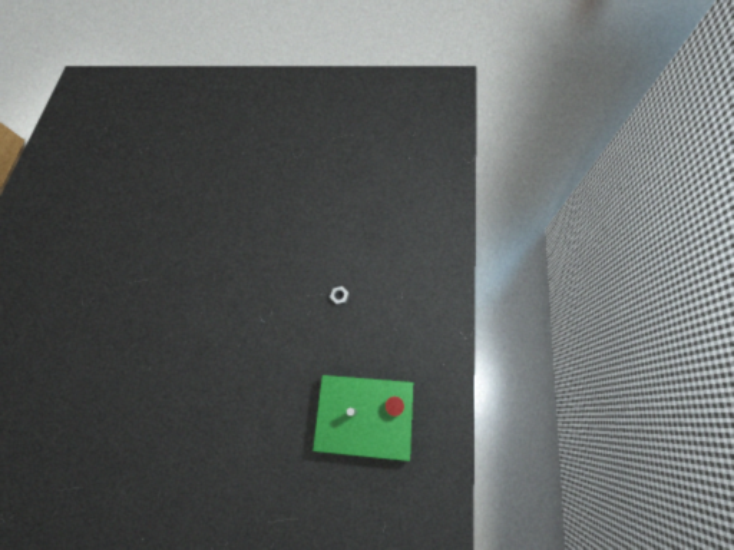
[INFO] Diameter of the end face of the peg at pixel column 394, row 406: 25 mm
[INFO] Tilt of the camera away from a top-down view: 21 deg
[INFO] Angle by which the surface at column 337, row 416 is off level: 0 deg
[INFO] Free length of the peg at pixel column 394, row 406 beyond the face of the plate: 20 mm
